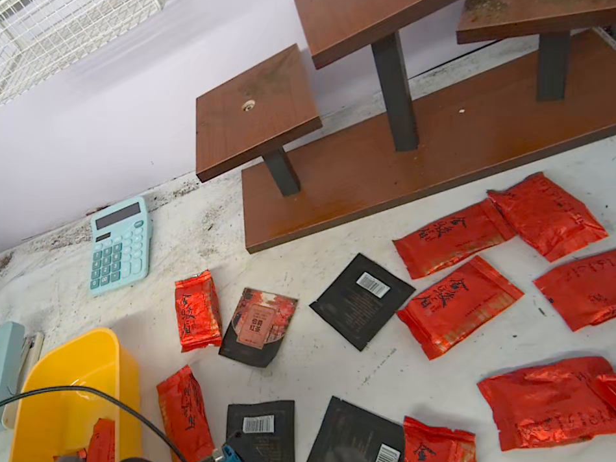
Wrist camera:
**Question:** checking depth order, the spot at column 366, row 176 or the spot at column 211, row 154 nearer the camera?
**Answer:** the spot at column 211, row 154

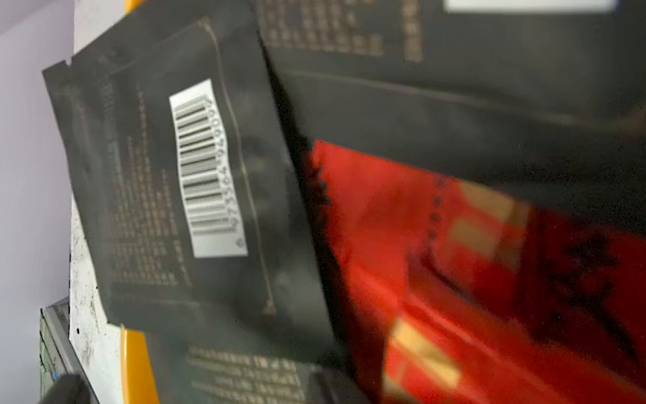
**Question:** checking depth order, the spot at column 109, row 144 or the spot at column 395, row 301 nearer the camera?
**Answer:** the spot at column 395, row 301

